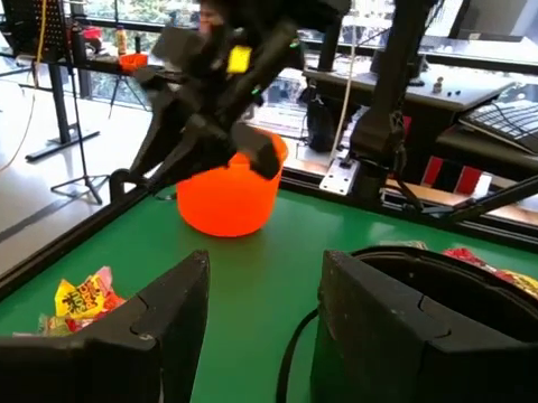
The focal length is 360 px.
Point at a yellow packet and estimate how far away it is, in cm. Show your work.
Location: (77, 300)
Endpoints: (55, 297), (103, 297)
Size in the image = 103 - 55 = 48 px
True size ~ 5.1 cm
Distance = focal length * true size / size in the image = 360 * 5.1 / 48 = 38.2 cm
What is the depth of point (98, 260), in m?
0.48
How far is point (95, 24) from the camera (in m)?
3.17
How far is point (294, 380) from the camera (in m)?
0.35
